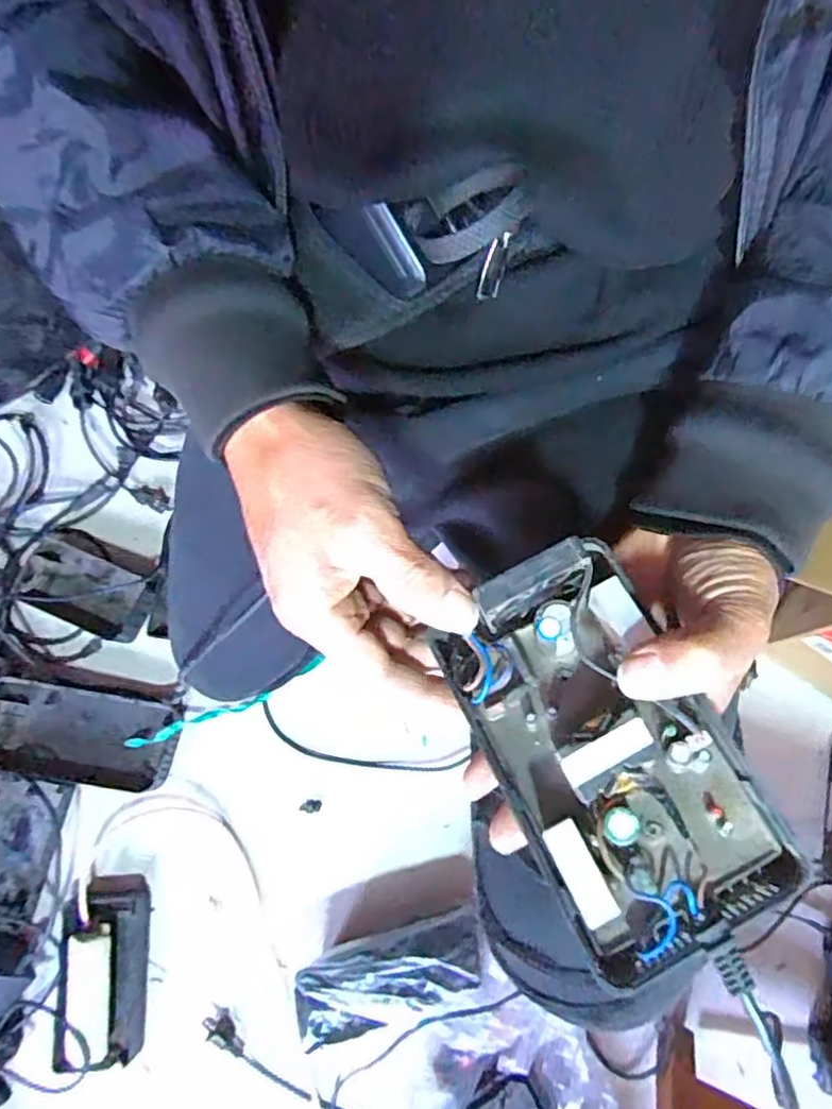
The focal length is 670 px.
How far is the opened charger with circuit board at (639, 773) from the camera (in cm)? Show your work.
Endpoints: (507, 569), (714, 949)
True size ≈ 17.6 cm
Size in pixels = sqrt((714 - 507)^2 + (949 - 569)^2) = 433 px
Distance = focal length * true size / size in pixels = 670 * 17.6 / 433 = 27.2 cm
